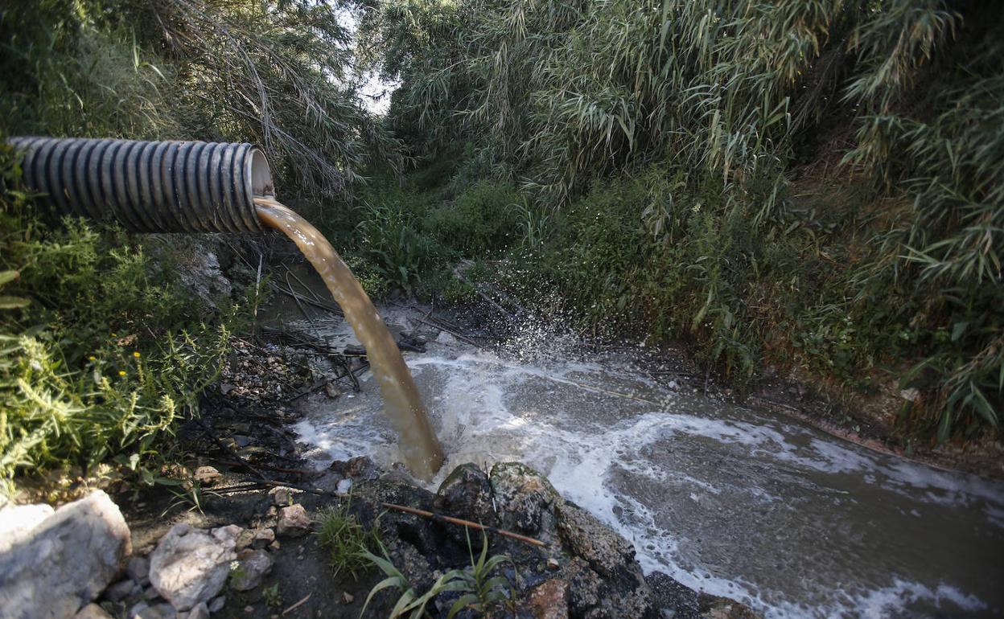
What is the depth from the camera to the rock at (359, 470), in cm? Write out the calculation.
Edge pixels: (343, 468), (378, 468)
Real span across the view ≈ 20.2 cm
Apparent span = 378 - 343 = 35 px
Focal length ≈ 540 px
Depth = focal length * real span / apparent span = 540 * 20.2 / 35 = 311.7 cm
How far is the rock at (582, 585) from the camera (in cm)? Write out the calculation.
Edge pixels: (572, 559), (583, 618)
Real span across the view ≈ 24.8 cm
Apparent span = sqrt((583 - 572)^2 + (618 - 559)^2) = 60 px
Depth = focal length * real span / apparent span = 540 * 24.8 / 60 = 223.2 cm
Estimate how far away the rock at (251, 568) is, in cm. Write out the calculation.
Edge pixels: (233, 570), (271, 570)
Real span across the view ≈ 16.0 cm
Apparent span = 271 - 233 = 38 px
Depth = focal length * real span / apparent span = 540 * 16.0 / 38 = 227.4 cm
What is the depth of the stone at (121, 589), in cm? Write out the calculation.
Edge pixels: (101, 598), (140, 584)
Real span across the view ≈ 15.9 cm
Apparent span = sqrt((140 - 101)^2 + (598 - 584)^2) = 41 px
Depth = focal length * real span / apparent span = 540 * 15.9 / 41 = 209.4 cm
